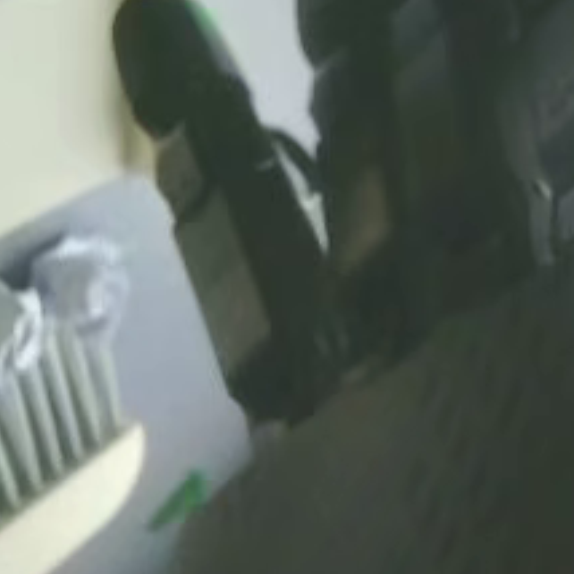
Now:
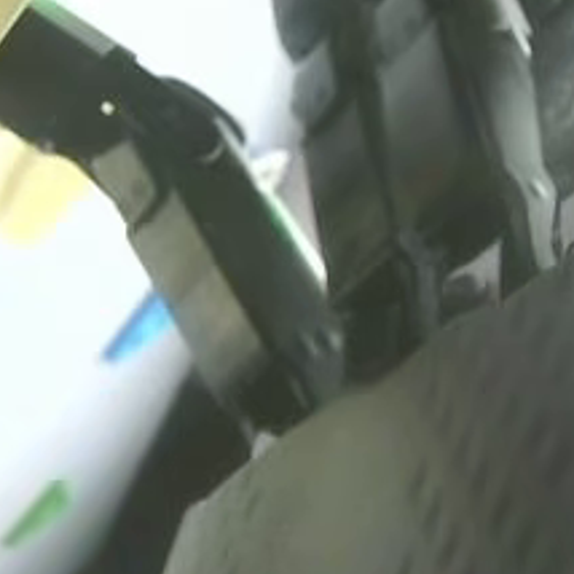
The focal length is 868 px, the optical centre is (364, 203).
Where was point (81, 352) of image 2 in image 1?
hidden
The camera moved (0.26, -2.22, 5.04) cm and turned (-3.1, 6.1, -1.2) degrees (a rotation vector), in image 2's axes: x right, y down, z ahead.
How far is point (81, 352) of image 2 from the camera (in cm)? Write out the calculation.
In image 1: hidden, so can't triangulate
Depth ≈ 39.7 cm
